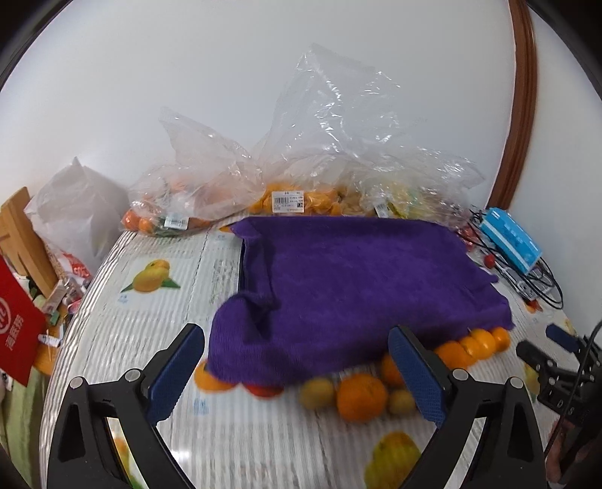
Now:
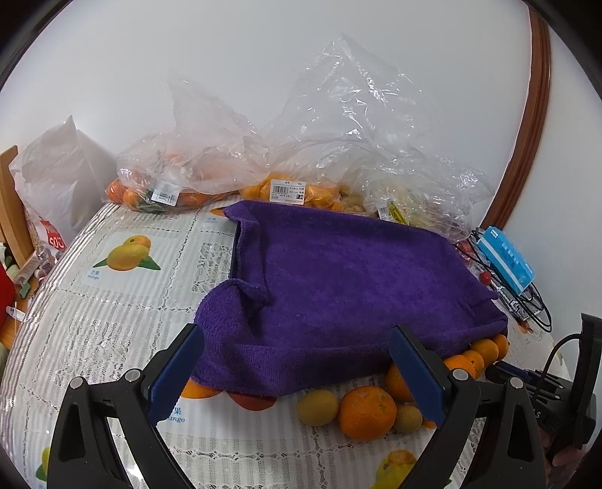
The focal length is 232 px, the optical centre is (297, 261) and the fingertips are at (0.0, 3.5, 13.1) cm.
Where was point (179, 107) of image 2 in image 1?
[176, 140]
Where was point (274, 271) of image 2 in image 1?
[279, 277]
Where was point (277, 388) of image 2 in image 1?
[284, 379]
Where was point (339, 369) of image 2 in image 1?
[340, 359]
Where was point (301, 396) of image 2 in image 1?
[304, 385]
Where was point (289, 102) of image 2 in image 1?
[274, 121]
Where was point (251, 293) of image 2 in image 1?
[257, 300]
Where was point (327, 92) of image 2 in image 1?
[305, 108]
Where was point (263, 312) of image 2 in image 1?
[271, 315]
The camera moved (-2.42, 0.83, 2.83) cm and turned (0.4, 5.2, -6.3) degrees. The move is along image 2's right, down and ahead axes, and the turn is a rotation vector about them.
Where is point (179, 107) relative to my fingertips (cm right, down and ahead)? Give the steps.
In image 1: (176, 140)
Lens distortion: too large to triangulate
Estimated depth ≈ 19.9 cm
Right of the camera ≈ -13.6 cm
Down from the camera ≈ -17.8 cm
From the fingertips = (right, down, depth) - fingertips = (-13.6, -17.8, 19.9) - (0.0, 3.5, 13.1) = (-13.6, -21.3, 6.8) cm
If I closed now, would that point be between the fingertips? no
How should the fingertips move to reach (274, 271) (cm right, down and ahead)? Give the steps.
In image 1: (279, 277)
Lens distortion: small
Corrected for the turn = (279, 277) rotated by (-0.4, -5.2, 6.3) degrees = (256, 276)
Parallax in x = 256 - 274 = -18 px
Pixels from centre = 256 - 297 = -41 px
Depth = (focal length × move right - pixels from centre × move ahead) / parallax = (232 × (-2.42) - (-41) × 2.83) / (-18) = (-561.44 - (-116.03)) / (-18) = -445.41 / (-18) = 24.7 cm
Right of the camera = (x - centre x) × depth / focal length = (274 - 297) × 24.7 / 232 = -2.4 cm
Down from the camera = (y - centre y) × depth / focal length = (271 - 261) × 24.7 / 232 = 1.1 cm
From the fingertips = (right, down, depth) - fingertips = (-2.4, 1.1, 24.7) - (0.0, 3.5, 13.1) = (-2.4, -2.4, 11.6) cm
If I closed now, would that point be between the fingertips? no
